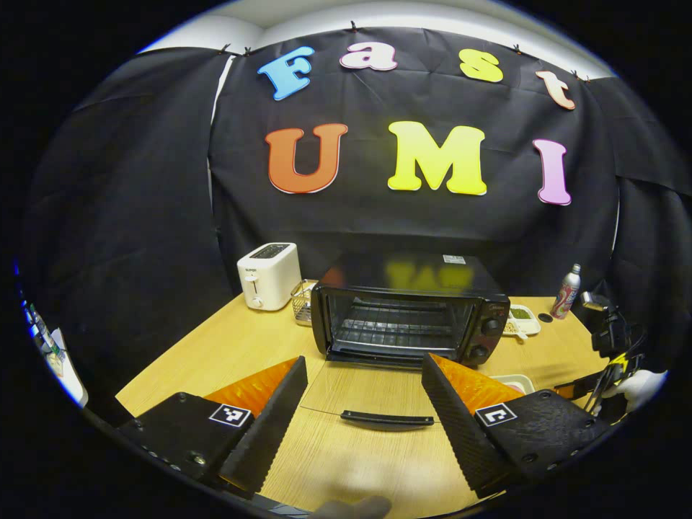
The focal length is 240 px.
<question>At which pixel can you see the door handle, and how far away, in inches?</question>
<answer>(386, 418), 10.0 inches</answer>
<question>Please tell me the depth of the electric oven as seen from the camera. [inches]</question>
<answer>about 18.4 inches</answer>
<question>How far into the scene is the point at (418, 103), counting from the camera? [inches]</question>
<answer>about 22.3 inches</answer>
<question>At which pixel can you see the table, and how far away, in inches?</question>
<answer>(227, 353), 15.7 inches</answer>
